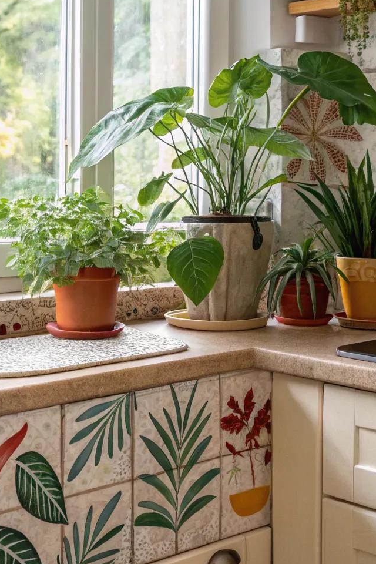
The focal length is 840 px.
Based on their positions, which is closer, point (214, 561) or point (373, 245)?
point (214, 561)

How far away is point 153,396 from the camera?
4.73ft

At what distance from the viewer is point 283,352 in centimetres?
157

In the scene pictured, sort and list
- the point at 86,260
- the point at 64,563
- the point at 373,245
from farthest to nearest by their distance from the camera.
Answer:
the point at 373,245
the point at 86,260
the point at 64,563

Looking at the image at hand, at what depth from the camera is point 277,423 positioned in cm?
162

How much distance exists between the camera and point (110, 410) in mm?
1382

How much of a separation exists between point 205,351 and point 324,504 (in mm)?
345

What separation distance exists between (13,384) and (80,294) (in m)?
0.38

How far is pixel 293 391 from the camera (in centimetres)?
158

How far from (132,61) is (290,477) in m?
1.04

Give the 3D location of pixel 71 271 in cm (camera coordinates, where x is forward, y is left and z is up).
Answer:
(160, 22, 2)

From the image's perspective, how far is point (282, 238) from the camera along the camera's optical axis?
6.88 feet

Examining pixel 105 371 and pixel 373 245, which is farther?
pixel 373 245

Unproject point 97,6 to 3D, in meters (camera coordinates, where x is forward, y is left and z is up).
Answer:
(1.90, 0.21, 0.63)

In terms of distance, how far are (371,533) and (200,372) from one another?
40cm

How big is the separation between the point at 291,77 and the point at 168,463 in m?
0.80

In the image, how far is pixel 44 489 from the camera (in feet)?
4.27

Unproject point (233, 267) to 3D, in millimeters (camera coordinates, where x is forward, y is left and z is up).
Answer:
(1823, -98, 31)

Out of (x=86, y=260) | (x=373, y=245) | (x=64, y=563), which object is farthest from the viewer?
(x=373, y=245)

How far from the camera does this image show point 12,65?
5.84ft

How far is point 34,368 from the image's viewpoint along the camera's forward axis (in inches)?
53.7

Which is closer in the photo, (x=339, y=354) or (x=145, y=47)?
(x=339, y=354)

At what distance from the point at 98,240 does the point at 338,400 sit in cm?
54
